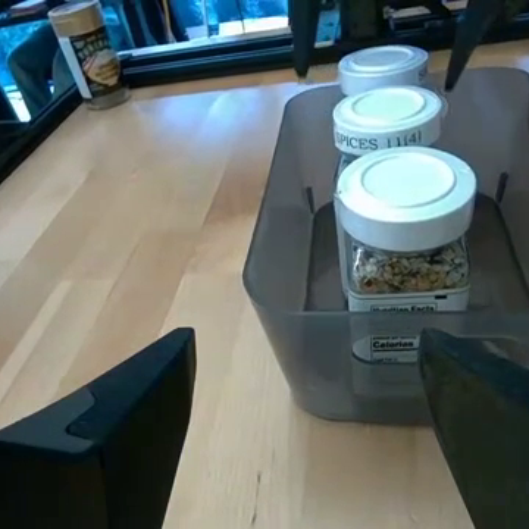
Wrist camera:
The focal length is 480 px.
<question>Judging sizes from this photo as if everything were the same distance away, would you overestimate or underestimate the size of the white lid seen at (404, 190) relative to the white-lidded jar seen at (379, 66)?</question>
<answer>overestimate</answer>
<question>Would the NumPy slice img[:, img.shape[1] // 2:] include the white lid?</question>
<answer>yes</answer>
<question>Which side of the frame should the arm head for if it wants to touch the white-lidded jar: left or right?</question>
<answer>right</answer>
<question>To stretch a string straight from the camera to one object, which needs the longer string, the white lid or the white-lidded jar?</question>
<answer>the white-lidded jar</answer>
